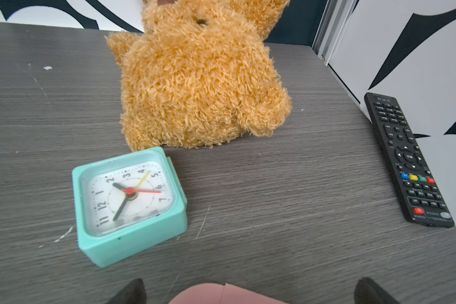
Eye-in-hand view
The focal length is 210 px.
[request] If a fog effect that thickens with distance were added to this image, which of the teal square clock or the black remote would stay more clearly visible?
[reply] the teal square clock
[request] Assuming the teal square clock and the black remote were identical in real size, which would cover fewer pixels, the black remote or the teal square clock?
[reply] the black remote
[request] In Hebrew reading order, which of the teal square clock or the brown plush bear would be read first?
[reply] the brown plush bear
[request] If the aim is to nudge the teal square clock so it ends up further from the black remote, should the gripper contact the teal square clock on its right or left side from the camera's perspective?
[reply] right
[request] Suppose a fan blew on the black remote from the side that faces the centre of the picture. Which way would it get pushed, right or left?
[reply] right
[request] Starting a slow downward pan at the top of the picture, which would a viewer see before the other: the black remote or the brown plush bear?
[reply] the brown plush bear
